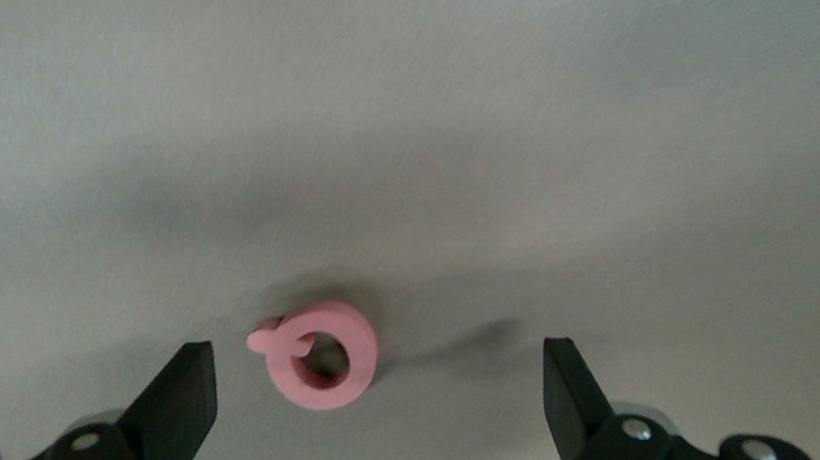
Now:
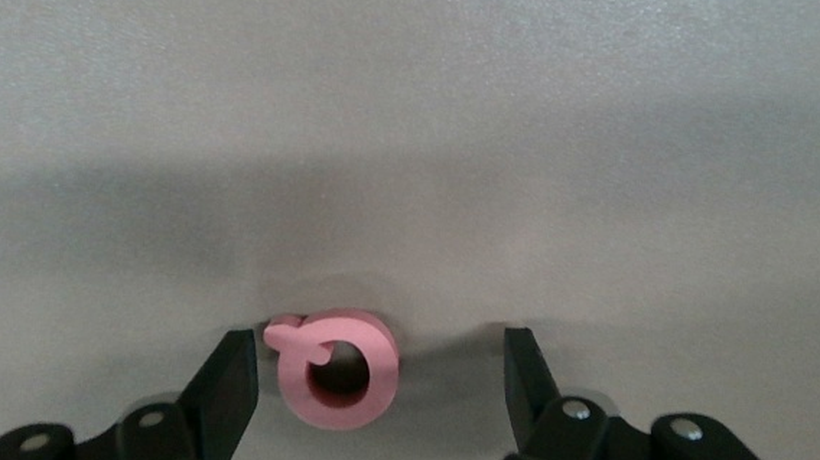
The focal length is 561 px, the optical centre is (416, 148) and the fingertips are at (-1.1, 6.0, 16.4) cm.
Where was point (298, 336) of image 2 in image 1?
[274, 337]
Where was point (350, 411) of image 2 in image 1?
[335, 391]
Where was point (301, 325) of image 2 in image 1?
[277, 326]
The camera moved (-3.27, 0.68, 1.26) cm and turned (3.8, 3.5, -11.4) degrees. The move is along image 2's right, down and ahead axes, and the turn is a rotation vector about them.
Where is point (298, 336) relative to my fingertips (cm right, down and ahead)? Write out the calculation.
In image 1: (274, 337)
Lens distortion: small
With the camera's turn undone = (274, 337) rotated by (-3.8, -3.5, 11.4) degrees = (193, 346)
Disparity in x = 193 - 298 = -105 px
Pixels from centre = 193 - 416 = -223 px
Depth = (focal length * move right - pixels from centre * move ahead) / disparity = (561 * (-3.27) - (-223) * 1.26) / (-105) = (-1834.47 - (-280.98)) / (-105) = -1553.49 / (-105) = 14.8 cm
Right of the camera = (x - centre x) * depth / focal length = (298 - 416) * 14.8 / 561 = -3.1 cm
Down from the camera = (y - centre y) * depth / focal length = (336 - 148) * 14.8 / 561 = 5.0 cm
Offset = (right, down, depth) - fingertips = (-3.1, 5.0, 14.8) - (-1.1, 6.0, 16.4) = (-2.0, -1.0, -1.6) cm
If I closed now, would that point be between the fingertips? maybe
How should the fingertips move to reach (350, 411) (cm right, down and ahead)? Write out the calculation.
In image 1: (335, 391)
Lens distortion: small
With the camera's turn undone = (335, 391) rotated by (-3.8, -3.5, 11.4) degrees = (244, 414)
Disparity in x = 244 - 350 = -106 px
Pixels from centre = 244 - 416 = -172 px
Depth = (focal length * move right - pixels from centre * move ahead) / disparity = (561 * (-3.27) - (-172) * 1.26) / (-106) = (-1834.47 - (-216.72)) / (-106) = -1617.75 / (-106) = 15.3 cm
Right of the camera = (x - centre x) * depth / focal length = (350 - 416) * 15.3 / 561 = -1.8 cm
Down from the camera = (y - centre y) * depth / focal length = (411 - 148) * 15.3 / 561 = 7.2 cm
Offset = (right, down, depth) - fingertips = (-1.8, 7.2, 15.3) - (-1.1, 6.0, 16.4) = (-0.7, 1.2, -1.1) cm
If I closed now, would that point be between the fingertips? maybe
